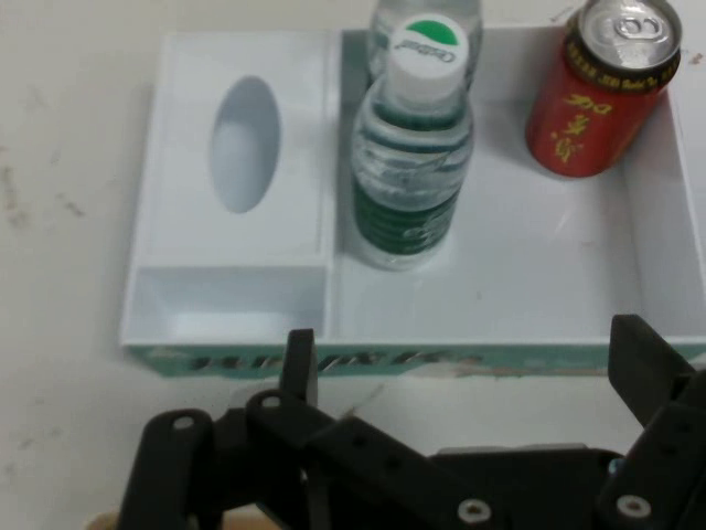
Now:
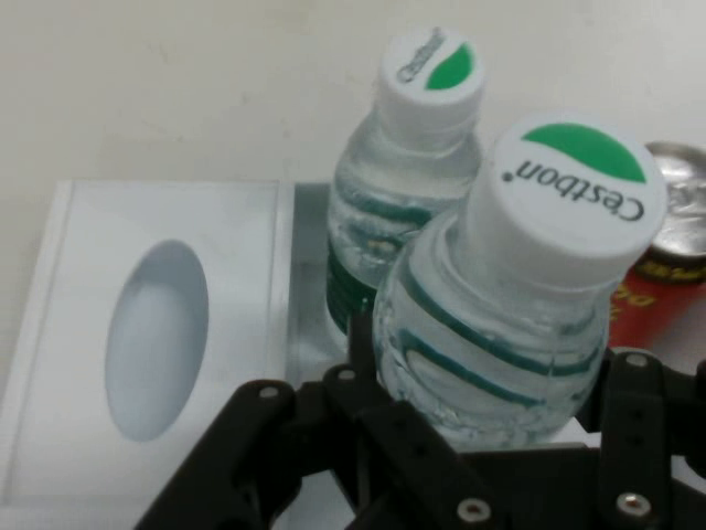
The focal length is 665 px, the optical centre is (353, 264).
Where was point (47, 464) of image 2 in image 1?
[181, 225]
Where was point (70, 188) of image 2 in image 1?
[172, 38]
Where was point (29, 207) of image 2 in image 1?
[127, 65]
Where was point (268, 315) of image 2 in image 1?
[324, 127]
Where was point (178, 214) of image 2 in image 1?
[253, 56]
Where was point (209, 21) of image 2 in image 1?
out of view
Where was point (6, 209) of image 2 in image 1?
[109, 67]
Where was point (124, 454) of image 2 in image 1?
[231, 219]
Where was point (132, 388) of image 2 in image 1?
[232, 179]
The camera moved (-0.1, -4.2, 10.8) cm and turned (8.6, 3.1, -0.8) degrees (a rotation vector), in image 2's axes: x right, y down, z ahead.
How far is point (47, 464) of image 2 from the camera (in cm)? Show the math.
In image 1: (181, 225)
Lens distortion: small
With the camera's turn undone = (181, 225) rotated by (-8.6, -3.1, 0.8) degrees = (141, 323)
Disparity in y = 323 - 464 = -141 px
Pixels from centre = 323 - 264 = 59 px
Depth = (focal length * move down - pixels from centre * move ahead) / disparity = (665 * (-4.2) - 59 * 10.8) / (-141) = (-2793 - 637.2) / (-141) = -3430.2 / (-141) = 24.3 cm
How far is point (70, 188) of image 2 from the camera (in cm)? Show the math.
In image 1: (172, 38)
Lens distortion: small
With the camera's turn undone = (172, 38) rotated by (-8.6, -3.1, 0.8) degrees = (143, 139)
Disparity in x = 143 - 70 = 73 px
Pixels from centre = 143 - 353 = -210 px
Depth = (focal length * move right - pixels from centre * move ahead) / disparity = (665 * (-0.1) - (-210) * 10.8) / 73 = (-66.5 - (-2268)) / 73 = 2201.5 / 73 = 30.2 cm
